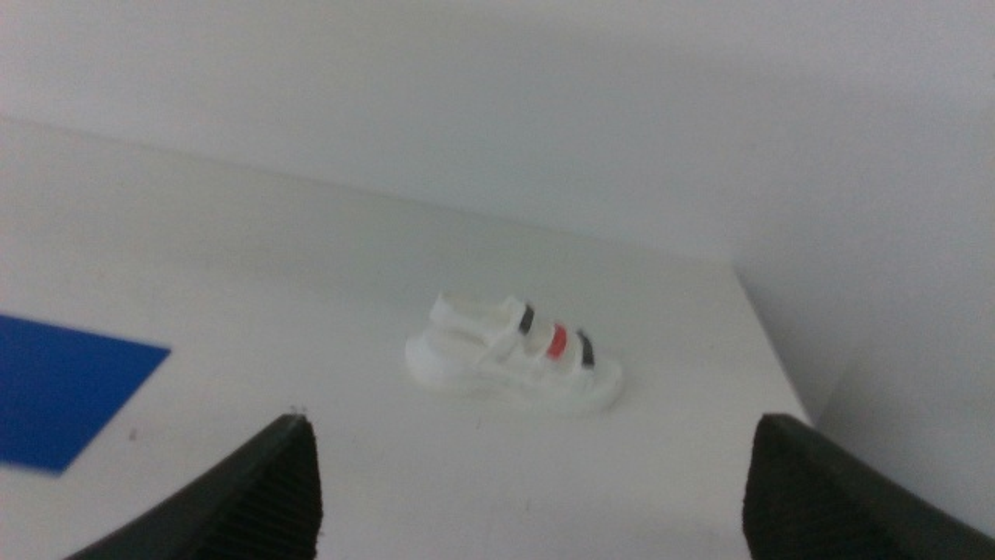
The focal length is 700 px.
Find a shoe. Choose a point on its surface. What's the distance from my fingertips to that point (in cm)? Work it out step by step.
Where the fingertips would meet: at (530, 473), depth: about 11.9 cm
Shoe: at (513, 358), depth: about 40.9 cm
Forward = object depth - fingertip depth = 40.9 - 11.9 = 29.0 cm
Right of the fingertips: about 0.8 cm
Down from the fingertips: about 1.2 cm
Distance = sqrt(forward^2 + right^2 + down^2) = sqrt(29.0^2 + 0.8^2 + 1.2^2) = 29.0 cm
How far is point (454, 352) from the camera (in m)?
0.412
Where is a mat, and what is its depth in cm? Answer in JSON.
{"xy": [64, 388], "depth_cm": 34.9}
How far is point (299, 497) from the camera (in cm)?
10.5
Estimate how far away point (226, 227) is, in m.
0.526
